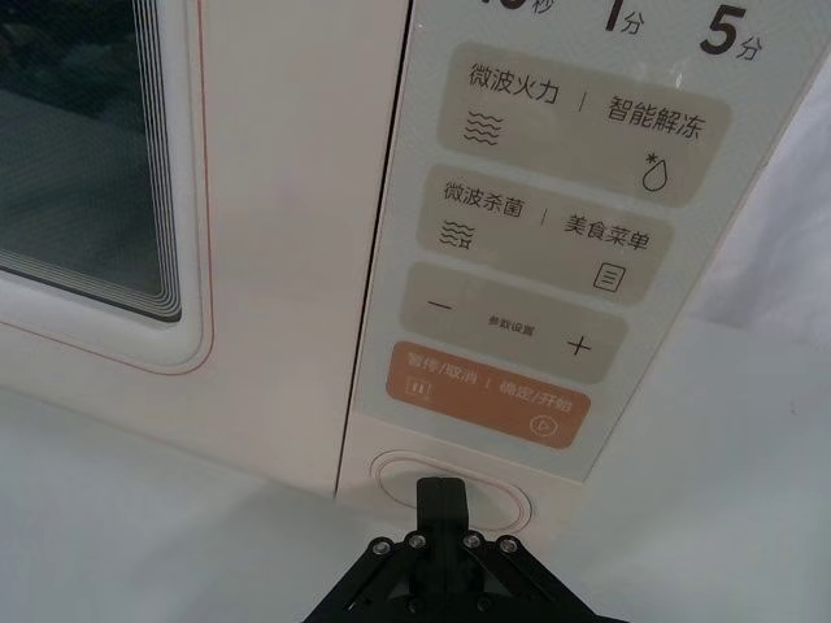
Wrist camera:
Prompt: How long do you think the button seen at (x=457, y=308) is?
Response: Best guess, 5.8 centimetres.

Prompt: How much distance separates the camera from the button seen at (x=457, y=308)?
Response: That's 13.8 centimetres.

